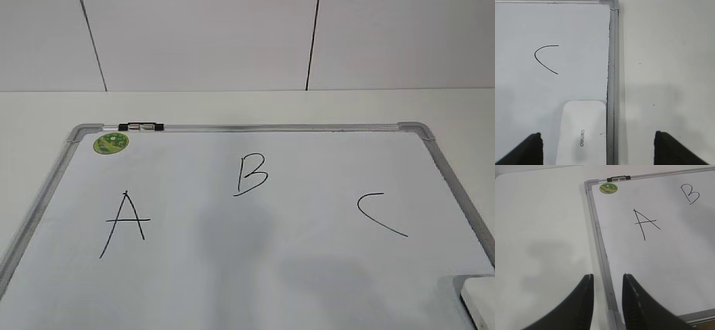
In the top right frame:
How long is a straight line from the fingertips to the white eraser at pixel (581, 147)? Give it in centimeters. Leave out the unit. 15.6
